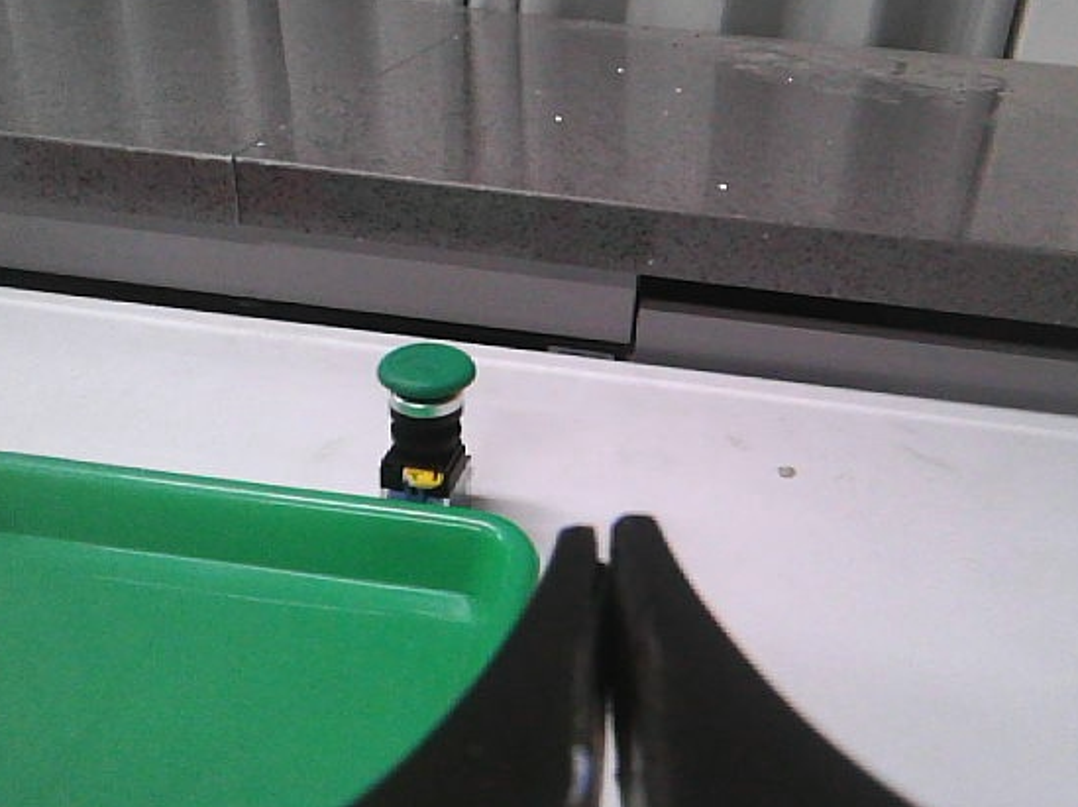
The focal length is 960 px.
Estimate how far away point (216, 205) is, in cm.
53.4
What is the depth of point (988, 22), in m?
0.99
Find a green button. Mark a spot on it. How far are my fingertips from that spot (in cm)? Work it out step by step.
Where the fingertips would meet: pixel (623, 596), depth: about 11.7 cm
Green button: pixel (419, 372), depth: about 37.8 cm
Ahead = object depth - fingertip depth = 37.8 - 11.7 = 26.1 cm
Right of the fingertips: about -7.3 cm
Down from the fingertips: about -1.6 cm
Straight-line distance = sqrt(ahead^2 + right^2 + down^2) = sqrt(26.1^2 + (-7.3)^2 + (-1.6)^2) = 27.1 cm
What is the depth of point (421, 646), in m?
0.35
